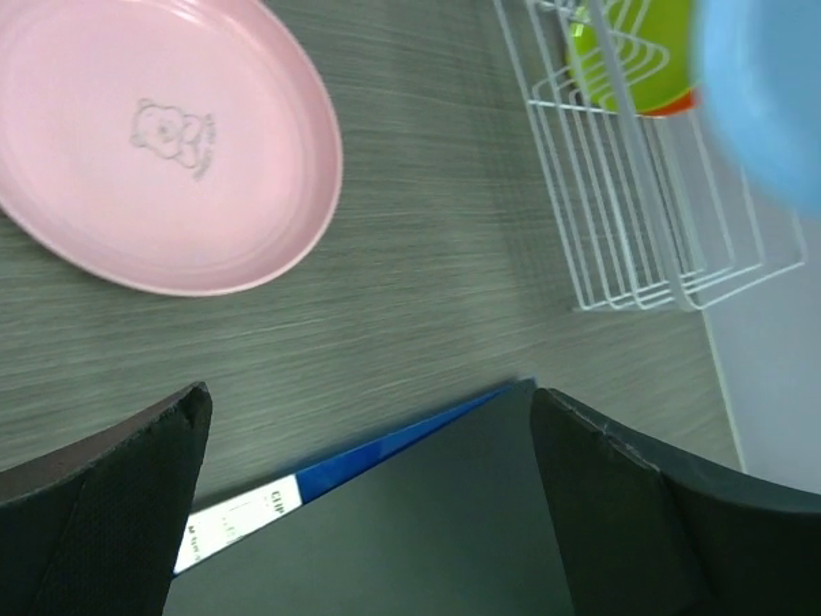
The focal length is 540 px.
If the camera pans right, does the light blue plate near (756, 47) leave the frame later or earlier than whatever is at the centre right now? later
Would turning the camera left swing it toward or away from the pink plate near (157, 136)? toward
